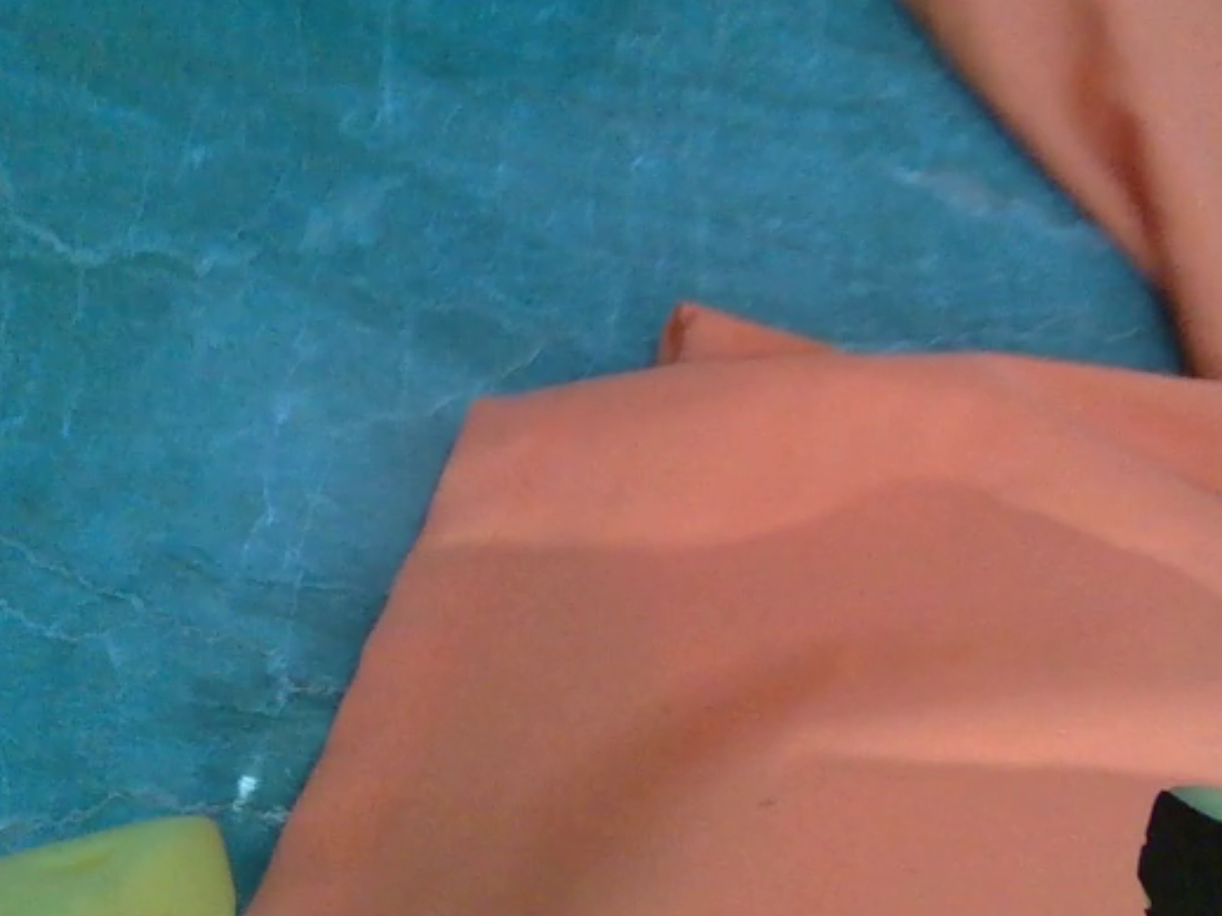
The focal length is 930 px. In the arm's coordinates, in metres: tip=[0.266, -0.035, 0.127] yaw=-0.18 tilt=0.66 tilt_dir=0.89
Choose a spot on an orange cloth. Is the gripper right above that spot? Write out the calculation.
Orange cloth: pixel (792, 665)
Going straight down, the gripper lands at: (512, 721)
Error right in the picture ≈ 0.061 m
Error up in the picture ≈ 0.009 m
Picture right, in the arm's axes = (cos(yaw), sin(yaw)) = (cos(-0.18), sin(-0.18)) = (0.984, -0.179)
Picture up, in the arm's axes = (-sin(yaw), cos(yaw)) = (0.179, 0.984)
Move = error right × picture right + error up × picture up = 0.061 × (0.984, -0.179) + 0.009 × (0.179, 0.984) = (0.062, -0.002) m
Goal = tip + move = (0.266, -0.035) + (0.062, -0.002) = (0.328, -0.037) m
Distance to move = √(0.062² + (-0.002)²) = 0.062 m
Lined up (within 0.02 m)? 0.062 ≥ 0.02, so no
